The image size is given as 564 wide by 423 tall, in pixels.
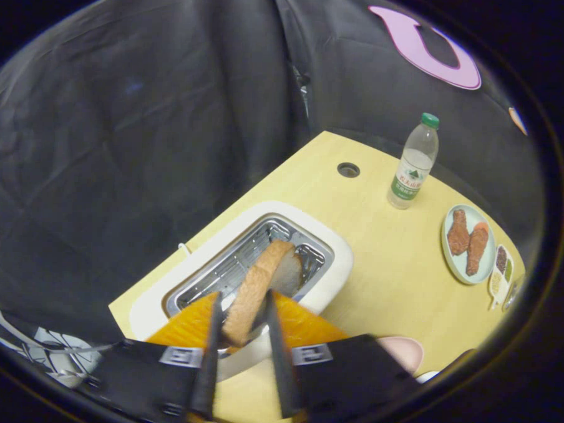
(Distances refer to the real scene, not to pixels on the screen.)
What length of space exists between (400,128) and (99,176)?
0.790m

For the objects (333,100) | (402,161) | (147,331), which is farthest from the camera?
(333,100)

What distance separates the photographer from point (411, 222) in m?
0.359

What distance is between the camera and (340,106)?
20.76 inches

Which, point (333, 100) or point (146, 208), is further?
point (333, 100)

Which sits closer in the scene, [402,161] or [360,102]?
[402,161]

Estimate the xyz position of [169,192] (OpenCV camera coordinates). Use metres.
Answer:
(-0.288, -0.059, 0.468)

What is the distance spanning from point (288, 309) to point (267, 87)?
600mm

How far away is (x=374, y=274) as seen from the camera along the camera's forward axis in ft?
0.991

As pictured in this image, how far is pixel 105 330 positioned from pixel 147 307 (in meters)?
0.767

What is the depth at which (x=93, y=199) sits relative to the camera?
0.323 m

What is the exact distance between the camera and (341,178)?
0.446 m

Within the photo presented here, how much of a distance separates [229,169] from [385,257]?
18.73 inches

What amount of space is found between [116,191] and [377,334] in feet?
2.026

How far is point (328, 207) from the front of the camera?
1.294ft

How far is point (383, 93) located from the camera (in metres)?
0.419

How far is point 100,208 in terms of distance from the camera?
0.346 meters

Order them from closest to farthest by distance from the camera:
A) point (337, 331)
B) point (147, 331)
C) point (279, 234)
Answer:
point (337, 331)
point (147, 331)
point (279, 234)

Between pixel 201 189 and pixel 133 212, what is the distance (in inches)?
7.92

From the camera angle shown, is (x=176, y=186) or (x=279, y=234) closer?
(x=279, y=234)

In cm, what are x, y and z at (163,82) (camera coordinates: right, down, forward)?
(-23.8, -32.9, 30.2)

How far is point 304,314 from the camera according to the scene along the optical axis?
0.103m

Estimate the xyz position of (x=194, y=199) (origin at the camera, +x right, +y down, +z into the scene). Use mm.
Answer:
(-243, -40, 533)
